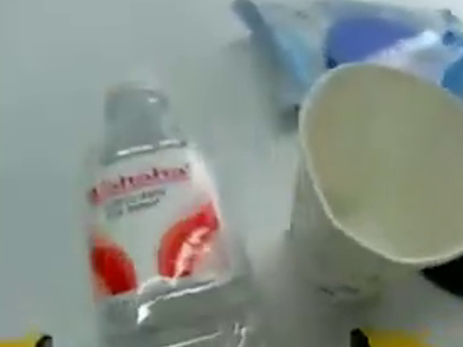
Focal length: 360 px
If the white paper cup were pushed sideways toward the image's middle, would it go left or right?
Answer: left
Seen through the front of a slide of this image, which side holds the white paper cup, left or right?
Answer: right
